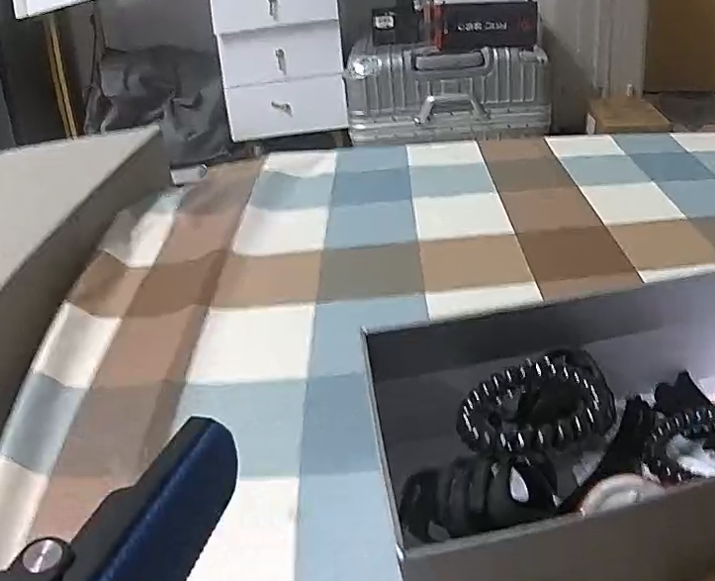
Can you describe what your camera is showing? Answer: A surface covered with a brown, blue and white checked cloth holds an open grey box of black hair ties, with a white set of drawers and a silver suitcase behind it.
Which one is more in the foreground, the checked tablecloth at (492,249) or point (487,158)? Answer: Between the checked tablecloth at (492,249) and point (487,158), the one more in the foreground is the checked tablecloth at (492,249).
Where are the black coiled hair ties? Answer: They are inside the open grey box on the checked cloth.
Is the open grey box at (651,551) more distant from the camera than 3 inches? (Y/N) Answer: Y.
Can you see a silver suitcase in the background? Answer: Yes, at the back.
